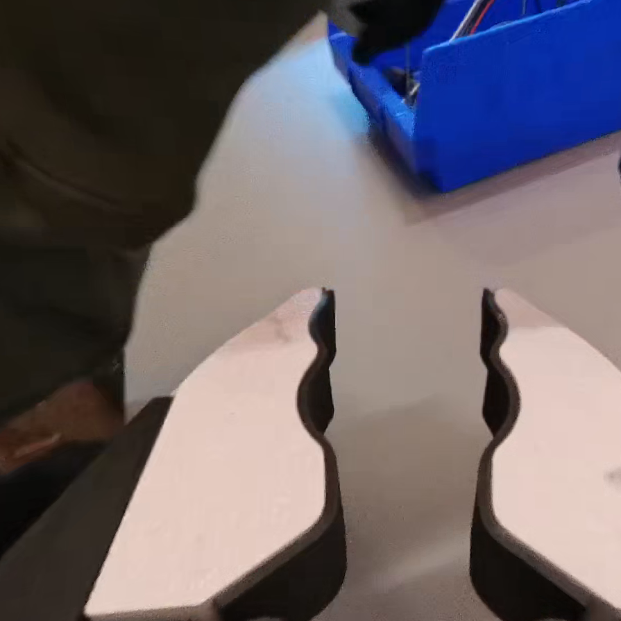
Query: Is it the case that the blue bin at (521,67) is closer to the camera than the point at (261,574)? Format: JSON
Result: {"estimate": false}
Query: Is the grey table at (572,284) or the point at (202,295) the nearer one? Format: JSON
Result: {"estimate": "grey table at (572,284)"}
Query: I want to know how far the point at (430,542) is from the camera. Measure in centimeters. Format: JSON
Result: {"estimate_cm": 22.1}
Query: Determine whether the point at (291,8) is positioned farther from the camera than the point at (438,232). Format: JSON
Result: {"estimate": false}
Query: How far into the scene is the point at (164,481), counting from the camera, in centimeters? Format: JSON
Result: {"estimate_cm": 8.2}
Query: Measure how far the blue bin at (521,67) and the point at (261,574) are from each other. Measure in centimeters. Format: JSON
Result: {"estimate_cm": 33.8}
